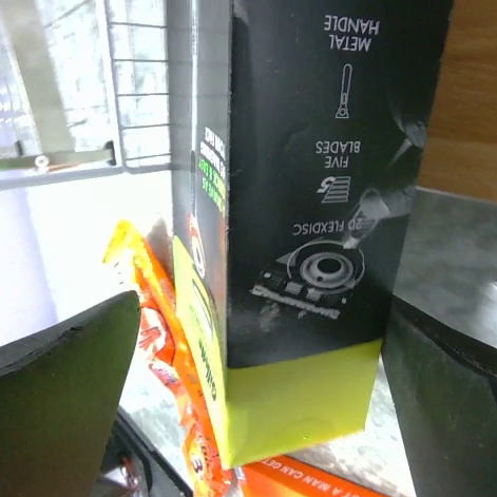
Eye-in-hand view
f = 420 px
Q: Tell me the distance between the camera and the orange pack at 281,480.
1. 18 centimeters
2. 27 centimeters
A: 2
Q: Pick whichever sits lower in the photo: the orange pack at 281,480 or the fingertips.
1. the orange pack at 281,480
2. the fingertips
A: 1
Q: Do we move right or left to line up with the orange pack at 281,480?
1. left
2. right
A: 2
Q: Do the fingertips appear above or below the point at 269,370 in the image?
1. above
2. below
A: 1
